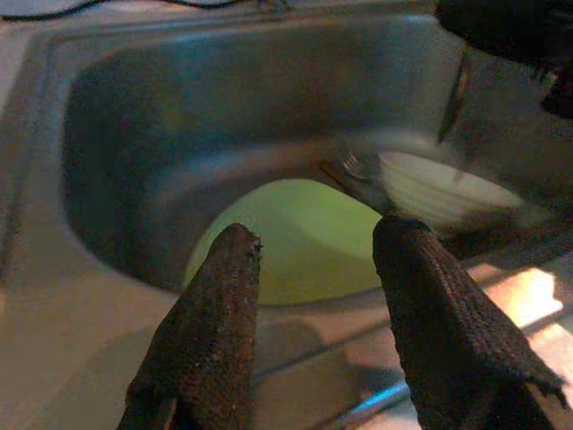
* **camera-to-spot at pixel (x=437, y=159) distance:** 486 mm
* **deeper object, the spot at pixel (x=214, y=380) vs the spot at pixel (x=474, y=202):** the spot at pixel (x=474, y=202)
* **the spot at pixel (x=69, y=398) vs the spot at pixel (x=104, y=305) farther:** the spot at pixel (x=104, y=305)
